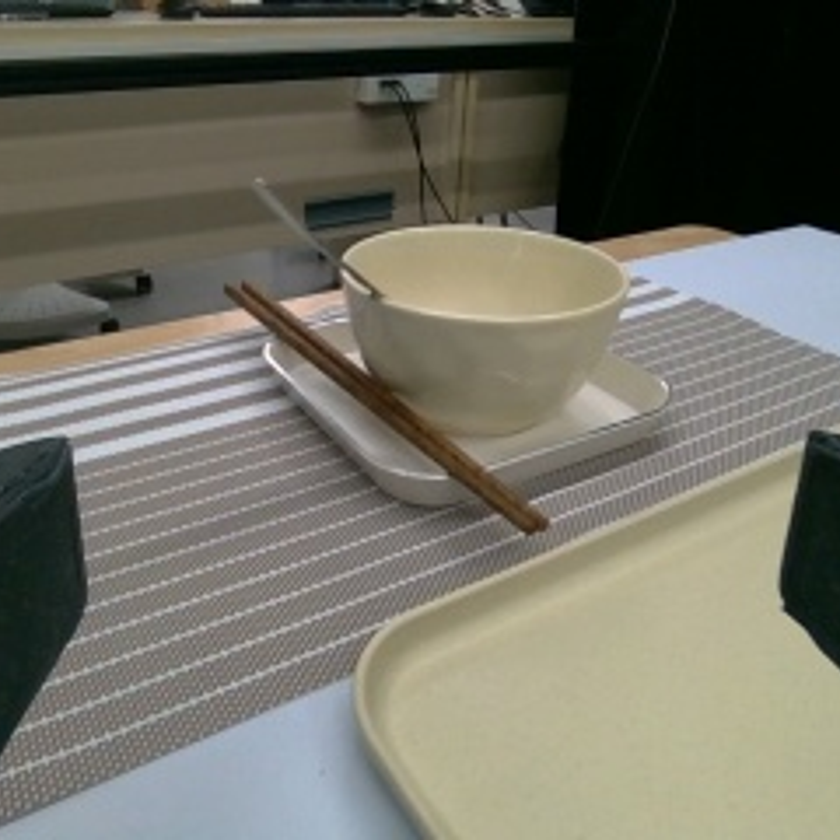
If the photo were rotated a quarter turn counterclockwise, would the placemat near (260,558) end up nearer the bottom or top?
a) top
b) bottom
Answer:
b
If the robot was trying to centre the placemat near (260,558), did its aim overshoot to the right?
a) no
b) yes
Answer:
b
